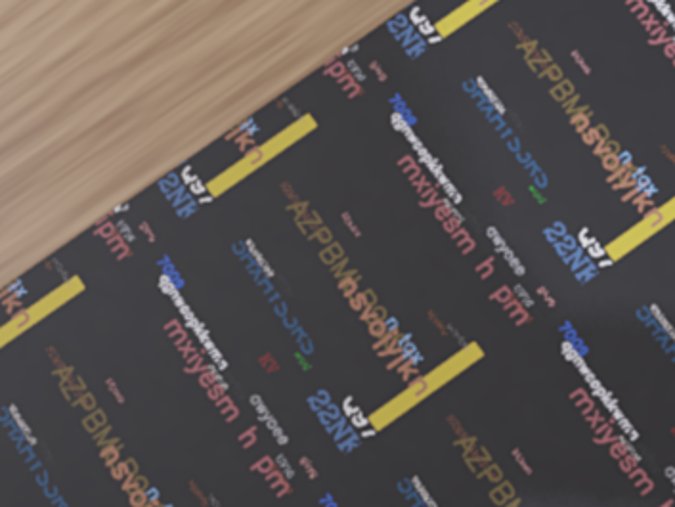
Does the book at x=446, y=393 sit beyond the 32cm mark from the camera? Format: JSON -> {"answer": false}
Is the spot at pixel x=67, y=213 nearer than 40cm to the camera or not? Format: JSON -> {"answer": true}
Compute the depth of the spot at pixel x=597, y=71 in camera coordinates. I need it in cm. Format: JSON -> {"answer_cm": 15.2}
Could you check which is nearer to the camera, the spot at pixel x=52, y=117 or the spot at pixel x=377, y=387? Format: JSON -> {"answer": "spot at pixel x=377, y=387"}
